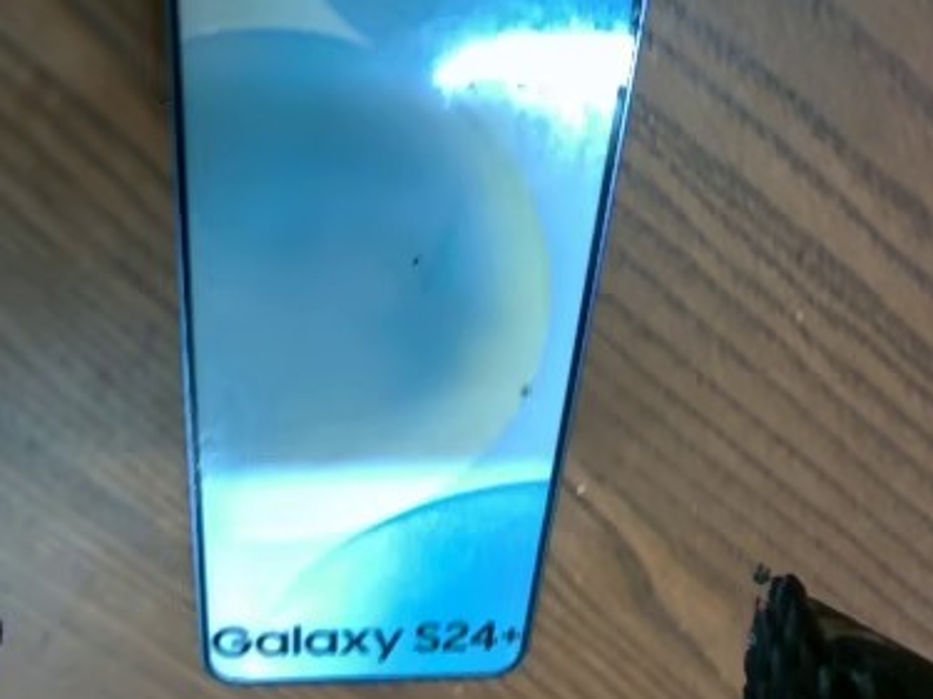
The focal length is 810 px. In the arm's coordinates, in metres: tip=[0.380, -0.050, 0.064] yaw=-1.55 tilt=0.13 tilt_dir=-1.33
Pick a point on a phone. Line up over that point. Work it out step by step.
Phone: at (409, 53)
Going straight down, the gripper lands at: (332, 379)
Gap right in the image ≈ 0.013 m
Gap up in the image ≈ 0.060 m
Image right, in the arm's axes = (cos(yaw), sin(yaw)) = (cos(-1.55), sin(-1.55)) = (0.021, -1.000)
Image up, in the arm's axes = (-sin(yaw), cos(yaw)) = (1.000, 0.021)
Move = gap right · image right + gap up · image up = 0.013 · (0.021, -1.000) + 0.060 · (1.000, 0.021) = (0.060, -0.012) m
Goal = tip + move = (0.380, -0.050) + (0.060, -0.012) = (0.440, -0.062) m
Length of the move = √(0.060² + (-0.012)²) = 0.061 m
Lined up before moving (within 0.02 m)? 0.061 ≥ 0.02, so no
